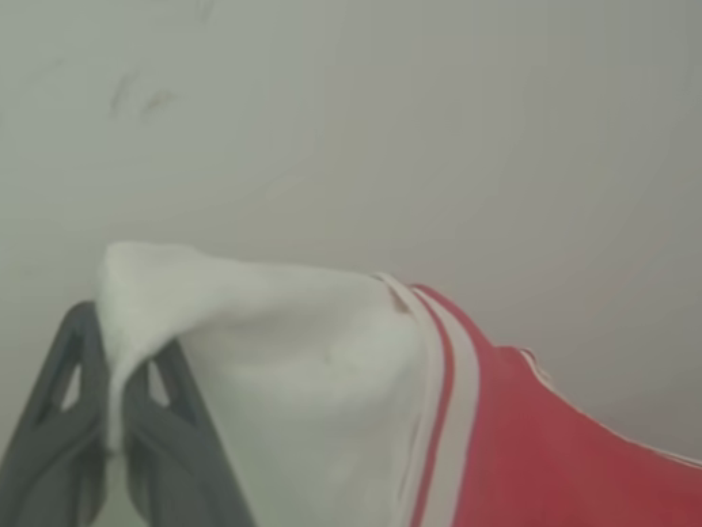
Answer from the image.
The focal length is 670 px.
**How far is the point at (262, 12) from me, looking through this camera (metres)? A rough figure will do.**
0.22 metres

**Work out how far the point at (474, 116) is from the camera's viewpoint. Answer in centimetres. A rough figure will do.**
26 centimetres

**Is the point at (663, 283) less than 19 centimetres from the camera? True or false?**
False

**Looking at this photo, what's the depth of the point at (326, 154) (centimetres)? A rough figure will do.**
25 centimetres

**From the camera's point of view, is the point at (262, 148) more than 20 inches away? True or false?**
False

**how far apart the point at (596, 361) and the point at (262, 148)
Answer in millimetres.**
183 millimetres

